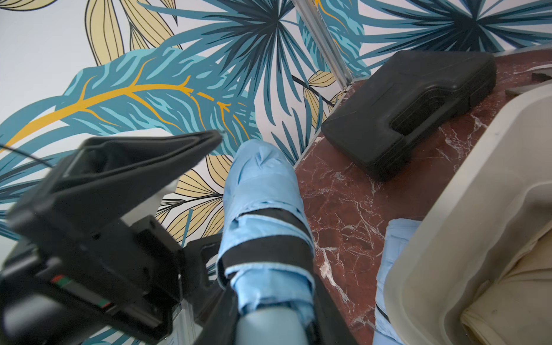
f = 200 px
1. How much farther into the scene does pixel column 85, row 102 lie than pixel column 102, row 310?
25.8 centimeters
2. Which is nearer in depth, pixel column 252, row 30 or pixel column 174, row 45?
Pixel column 174, row 45
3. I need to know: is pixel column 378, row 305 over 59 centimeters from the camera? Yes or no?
No
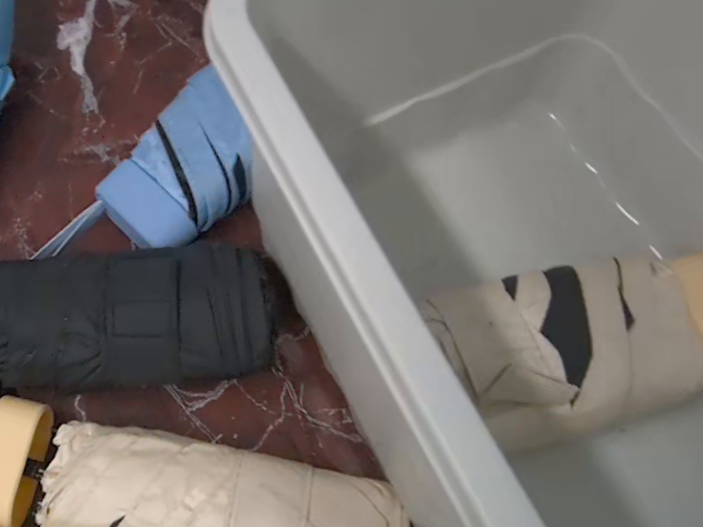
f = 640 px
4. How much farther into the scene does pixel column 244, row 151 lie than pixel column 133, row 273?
5.1 centimeters
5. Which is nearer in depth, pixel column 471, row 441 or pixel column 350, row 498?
Pixel column 471, row 441
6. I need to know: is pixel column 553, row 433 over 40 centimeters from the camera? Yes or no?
No
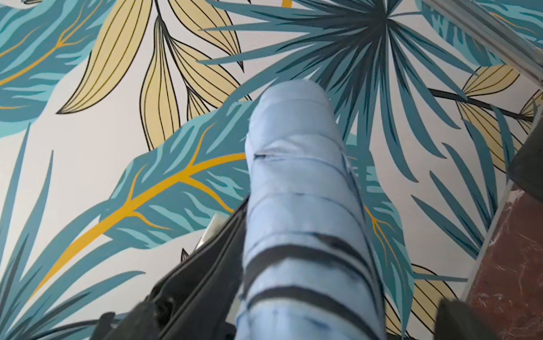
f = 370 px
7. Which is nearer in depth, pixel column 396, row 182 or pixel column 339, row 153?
Pixel column 339, row 153
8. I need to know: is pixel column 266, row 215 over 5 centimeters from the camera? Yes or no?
Yes
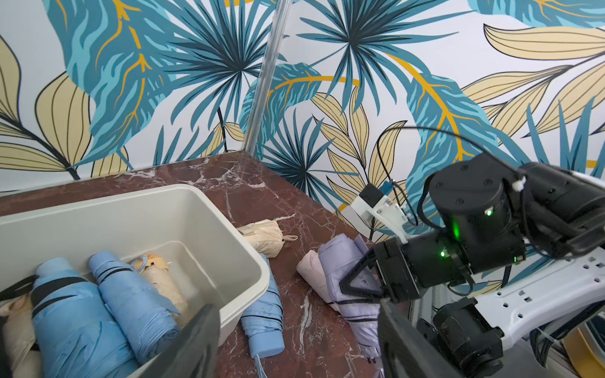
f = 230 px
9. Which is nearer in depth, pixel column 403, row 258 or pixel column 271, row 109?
Pixel column 403, row 258
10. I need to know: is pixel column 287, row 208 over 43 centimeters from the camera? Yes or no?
Yes
